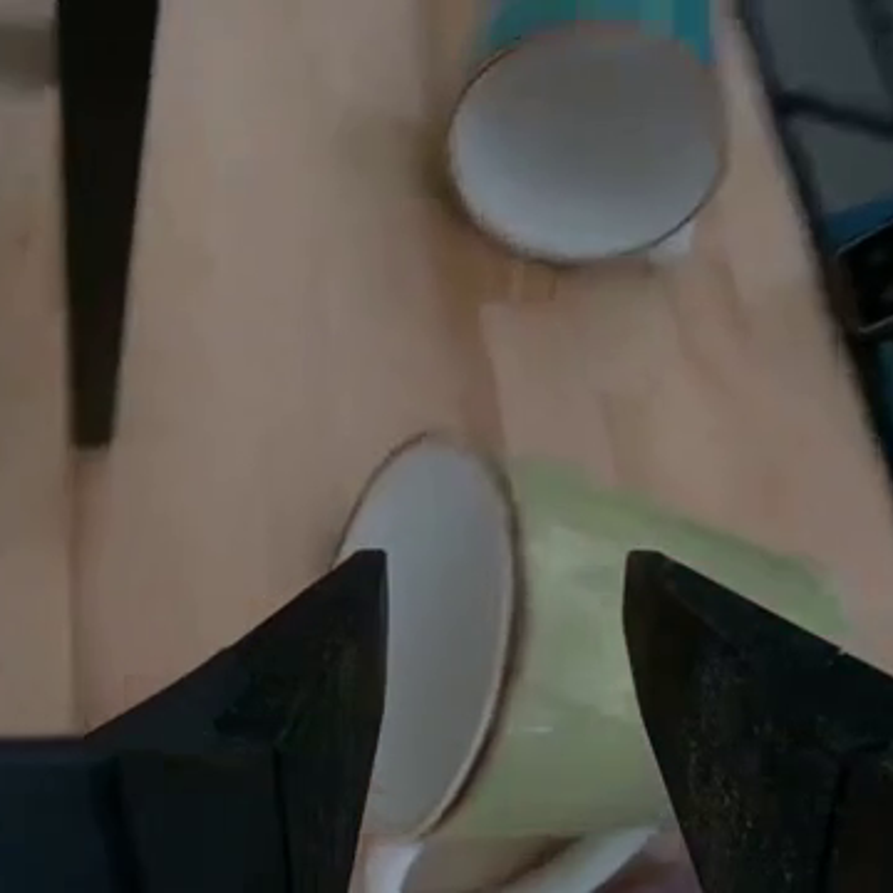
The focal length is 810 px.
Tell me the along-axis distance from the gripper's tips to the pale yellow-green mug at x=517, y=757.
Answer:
38 millimetres.
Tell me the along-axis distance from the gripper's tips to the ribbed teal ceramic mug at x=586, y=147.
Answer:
205 millimetres.
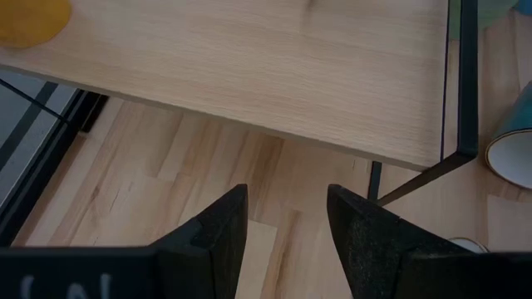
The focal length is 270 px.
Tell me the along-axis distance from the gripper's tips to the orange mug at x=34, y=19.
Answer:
145 millimetres.
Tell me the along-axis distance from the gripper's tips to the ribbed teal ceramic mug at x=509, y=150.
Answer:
192 millimetres.
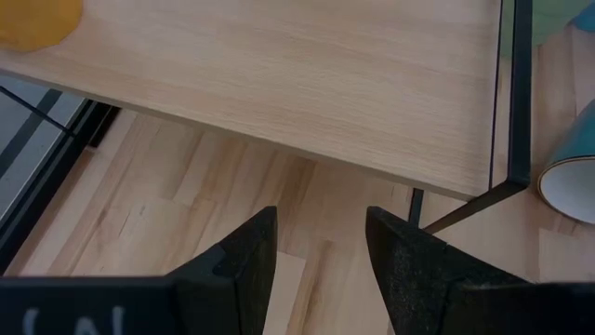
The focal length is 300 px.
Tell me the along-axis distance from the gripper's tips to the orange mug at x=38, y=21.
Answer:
145 millimetres.
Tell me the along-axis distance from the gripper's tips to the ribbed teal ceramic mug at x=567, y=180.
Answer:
191 millimetres.
